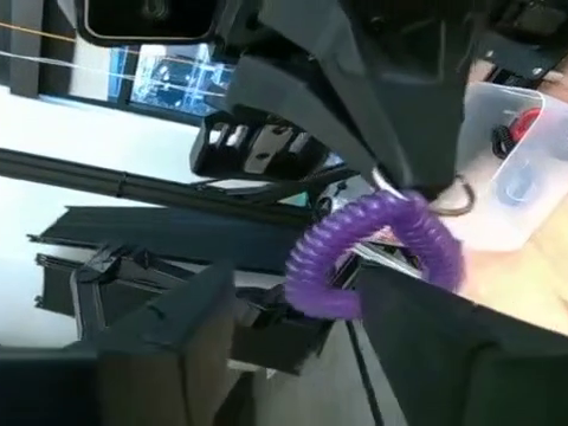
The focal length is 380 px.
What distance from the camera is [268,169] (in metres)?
0.218

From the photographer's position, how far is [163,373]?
0.053 meters

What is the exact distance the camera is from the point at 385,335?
0.092 m

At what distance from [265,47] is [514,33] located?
1.252 feet

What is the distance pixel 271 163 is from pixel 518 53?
0.340m

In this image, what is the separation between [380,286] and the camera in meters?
0.093

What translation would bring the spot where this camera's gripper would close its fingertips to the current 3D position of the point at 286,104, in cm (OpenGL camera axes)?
(0.0, 5.0, -0.6)

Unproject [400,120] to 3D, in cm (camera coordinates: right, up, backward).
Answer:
(2.9, 2.3, -10.1)

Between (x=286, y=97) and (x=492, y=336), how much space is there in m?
0.079

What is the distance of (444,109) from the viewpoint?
0.345 feet

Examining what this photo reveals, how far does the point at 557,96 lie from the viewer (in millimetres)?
403

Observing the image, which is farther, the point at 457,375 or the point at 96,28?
the point at 96,28

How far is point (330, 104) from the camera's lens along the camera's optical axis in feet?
0.353

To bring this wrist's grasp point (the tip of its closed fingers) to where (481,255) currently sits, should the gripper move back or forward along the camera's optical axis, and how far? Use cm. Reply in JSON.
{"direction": "forward", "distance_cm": 32.4}

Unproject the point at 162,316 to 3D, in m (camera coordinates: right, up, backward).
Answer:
(-0.022, -0.019, -0.070)

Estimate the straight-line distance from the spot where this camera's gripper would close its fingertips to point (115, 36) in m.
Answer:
0.114

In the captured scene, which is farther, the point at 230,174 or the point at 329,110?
the point at 230,174

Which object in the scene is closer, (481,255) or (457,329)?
(457,329)

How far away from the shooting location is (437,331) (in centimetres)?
7.1

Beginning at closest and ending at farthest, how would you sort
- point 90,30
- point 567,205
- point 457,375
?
point 457,375 < point 90,30 < point 567,205

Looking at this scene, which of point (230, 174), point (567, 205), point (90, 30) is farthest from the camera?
point (567, 205)

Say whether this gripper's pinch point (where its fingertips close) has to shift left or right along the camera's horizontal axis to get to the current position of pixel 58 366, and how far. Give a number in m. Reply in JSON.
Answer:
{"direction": "left", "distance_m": 0.022}

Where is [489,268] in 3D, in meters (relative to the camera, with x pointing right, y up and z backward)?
(0.209, -0.056, -0.421)

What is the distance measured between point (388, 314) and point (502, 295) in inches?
14.30

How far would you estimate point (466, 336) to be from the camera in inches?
2.59
